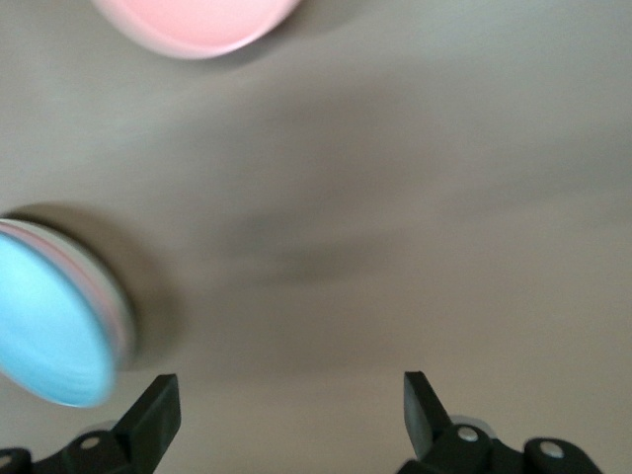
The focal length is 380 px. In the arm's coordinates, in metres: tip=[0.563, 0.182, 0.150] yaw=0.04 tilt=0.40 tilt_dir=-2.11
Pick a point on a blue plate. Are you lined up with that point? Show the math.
Blue plate: pixel (49, 326)
Where the gripper would land: (345, 232)
Offset right in the picture ≈ -0.272 m
Offset up in the picture ≈ -0.101 m
Picture right, in the arm's axes = (cos(yaw), sin(yaw)) = (cos(0.04), sin(0.04)) = (0.999, 0.040)
Picture up, in the arm's axes = (-sin(yaw), cos(yaw)) = (-0.040, 0.999)
Move = offset right × picture right + offset up × picture up = -0.272 × (0.999, 0.040) + (-0.101) × (-0.040, 0.999) = (-0.268, -0.112) m
New position = tip + move = (0.563, 0.182) + (-0.268, -0.112) = (0.295, 0.070) m
Distance to move = √((-0.268)² + (-0.112)²) = 0.290 m
Lined up (within 0.02 m)? 0.290 ≥ 0.02, so no
